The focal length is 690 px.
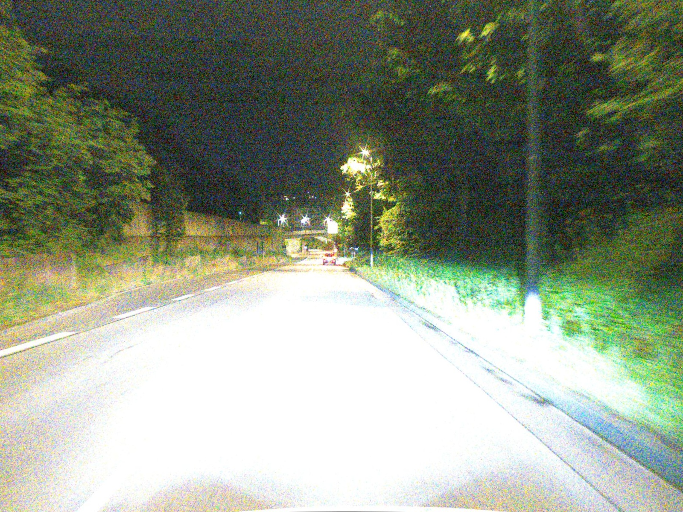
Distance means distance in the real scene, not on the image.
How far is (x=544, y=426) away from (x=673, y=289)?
14.0ft

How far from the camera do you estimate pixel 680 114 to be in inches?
417

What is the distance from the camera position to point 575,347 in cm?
841

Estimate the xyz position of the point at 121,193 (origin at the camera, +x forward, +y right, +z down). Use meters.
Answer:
(27.34, -8.73, -2.35)

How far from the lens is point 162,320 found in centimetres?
1555

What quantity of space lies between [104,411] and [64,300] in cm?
1265

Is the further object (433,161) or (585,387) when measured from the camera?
(433,161)

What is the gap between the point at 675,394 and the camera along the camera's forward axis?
601 centimetres

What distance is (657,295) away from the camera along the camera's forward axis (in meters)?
9.94

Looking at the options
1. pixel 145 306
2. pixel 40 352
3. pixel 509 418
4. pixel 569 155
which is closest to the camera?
pixel 509 418

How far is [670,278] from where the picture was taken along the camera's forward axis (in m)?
9.71

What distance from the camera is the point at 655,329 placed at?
29.5 ft

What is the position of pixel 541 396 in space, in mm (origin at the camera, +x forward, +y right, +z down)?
(7553, 2194, 1464)

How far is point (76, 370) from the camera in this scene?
29.3ft

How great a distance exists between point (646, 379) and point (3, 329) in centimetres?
1070

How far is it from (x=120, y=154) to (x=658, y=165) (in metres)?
19.7

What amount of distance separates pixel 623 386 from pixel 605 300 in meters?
5.28

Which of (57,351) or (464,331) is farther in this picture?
(464,331)

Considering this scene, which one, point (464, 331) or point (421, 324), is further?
point (421, 324)

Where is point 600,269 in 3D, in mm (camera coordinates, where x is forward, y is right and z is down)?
(12189, 4584, 227)

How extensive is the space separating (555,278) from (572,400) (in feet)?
25.9

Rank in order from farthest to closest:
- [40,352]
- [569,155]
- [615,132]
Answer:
[569,155] → [615,132] → [40,352]

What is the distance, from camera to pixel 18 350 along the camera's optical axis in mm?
10710
